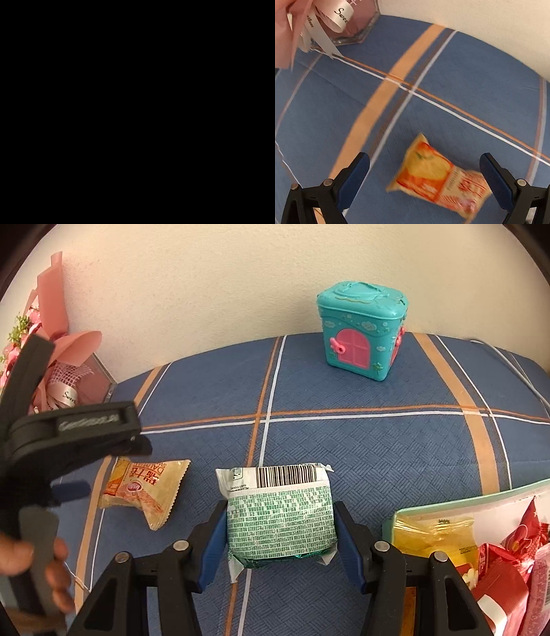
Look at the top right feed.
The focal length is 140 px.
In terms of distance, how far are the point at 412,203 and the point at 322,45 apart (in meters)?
0.254

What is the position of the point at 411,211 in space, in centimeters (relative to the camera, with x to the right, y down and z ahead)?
(-0.3, 11.1, 12.4)

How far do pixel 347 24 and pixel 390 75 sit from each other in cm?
13.4

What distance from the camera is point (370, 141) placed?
0.507ft

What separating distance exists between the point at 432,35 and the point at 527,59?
17.9cm

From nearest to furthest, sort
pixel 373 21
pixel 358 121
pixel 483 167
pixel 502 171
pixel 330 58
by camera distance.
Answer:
pixel 502 171 < pixel 483 167 < pixel 358 121 < pixel 330 58 < pixel 373 21

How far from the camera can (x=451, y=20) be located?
198mm

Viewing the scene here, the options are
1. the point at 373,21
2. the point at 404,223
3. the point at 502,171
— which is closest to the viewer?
the point at 502,171

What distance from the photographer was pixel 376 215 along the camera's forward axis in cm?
12.4

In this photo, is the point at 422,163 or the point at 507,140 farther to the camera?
the point at 507,140

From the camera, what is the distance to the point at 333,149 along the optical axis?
0.156 meters

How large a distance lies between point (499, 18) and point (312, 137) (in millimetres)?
343

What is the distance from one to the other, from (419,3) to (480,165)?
0.880ft

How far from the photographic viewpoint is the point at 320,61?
8.66 inches

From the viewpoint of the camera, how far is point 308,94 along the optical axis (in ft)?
0.637

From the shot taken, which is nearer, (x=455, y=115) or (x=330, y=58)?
(x=455, y=115)

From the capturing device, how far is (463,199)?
9.2 centimetres

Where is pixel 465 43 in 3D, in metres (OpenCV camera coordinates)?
(0.086, -0.117, 0.195)

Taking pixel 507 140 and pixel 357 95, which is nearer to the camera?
pixel 507 140

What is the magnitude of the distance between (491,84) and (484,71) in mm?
23

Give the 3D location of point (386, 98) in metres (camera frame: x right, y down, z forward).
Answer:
(-0.034, -0.017, 0.171)

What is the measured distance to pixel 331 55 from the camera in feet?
0.625

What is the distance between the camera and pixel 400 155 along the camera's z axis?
0.146 m
